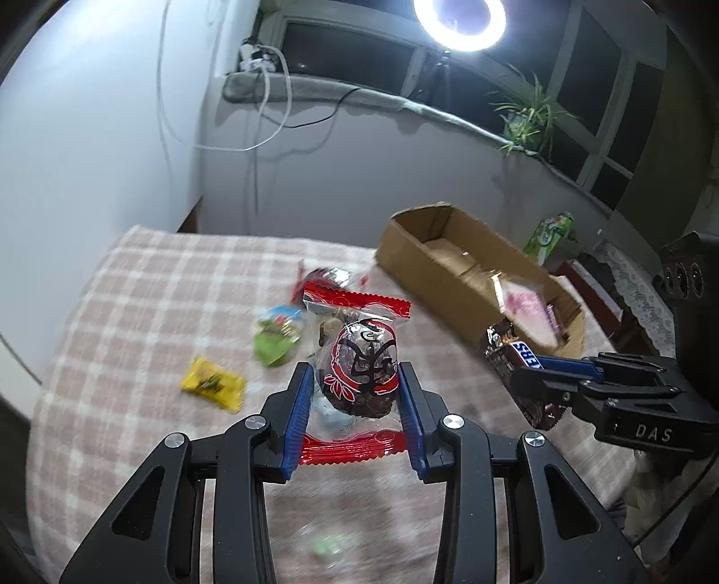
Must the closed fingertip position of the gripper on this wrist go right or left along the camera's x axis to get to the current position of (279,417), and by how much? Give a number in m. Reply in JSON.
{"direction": "left", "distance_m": 0.023}

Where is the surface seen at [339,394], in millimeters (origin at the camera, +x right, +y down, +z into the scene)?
(-6, 38, 107)

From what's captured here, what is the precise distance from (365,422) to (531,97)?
100.8cm

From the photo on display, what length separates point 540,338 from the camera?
0.25 metres

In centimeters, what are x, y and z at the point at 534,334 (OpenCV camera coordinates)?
(19.8, 3.9, 25.7)

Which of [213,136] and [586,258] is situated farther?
[586,258]

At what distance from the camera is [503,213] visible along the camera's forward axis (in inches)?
31.54

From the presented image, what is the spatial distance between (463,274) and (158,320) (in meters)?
0.37

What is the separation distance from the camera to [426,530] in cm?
13.6

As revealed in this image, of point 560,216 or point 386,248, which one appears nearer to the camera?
point 386,248

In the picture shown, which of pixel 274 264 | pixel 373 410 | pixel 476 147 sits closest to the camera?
pixel 373 410

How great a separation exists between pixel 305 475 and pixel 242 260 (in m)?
0.22

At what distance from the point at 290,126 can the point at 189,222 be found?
0.38 metres

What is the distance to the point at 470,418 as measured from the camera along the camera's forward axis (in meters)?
0.21

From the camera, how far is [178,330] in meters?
0.20

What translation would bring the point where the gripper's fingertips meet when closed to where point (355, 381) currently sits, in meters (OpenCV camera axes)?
(0.001, -0.002, -0.024)

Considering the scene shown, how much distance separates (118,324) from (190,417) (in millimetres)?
119

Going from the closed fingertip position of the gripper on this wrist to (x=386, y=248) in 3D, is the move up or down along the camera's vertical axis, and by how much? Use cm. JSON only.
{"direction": "up", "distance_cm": 9.2}

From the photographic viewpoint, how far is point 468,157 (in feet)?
2.14

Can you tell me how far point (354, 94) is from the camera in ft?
1.67

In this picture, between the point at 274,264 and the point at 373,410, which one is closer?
the point at 373,410

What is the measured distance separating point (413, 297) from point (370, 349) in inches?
8.20

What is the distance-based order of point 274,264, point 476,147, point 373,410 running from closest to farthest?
point 373,410
point 274,264
point 476,147

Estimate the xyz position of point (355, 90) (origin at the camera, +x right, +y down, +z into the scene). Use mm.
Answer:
(1, -477, 505)

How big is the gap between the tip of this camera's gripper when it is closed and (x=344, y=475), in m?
0.09

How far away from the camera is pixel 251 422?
0.07 m

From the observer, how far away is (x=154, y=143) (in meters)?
0.30
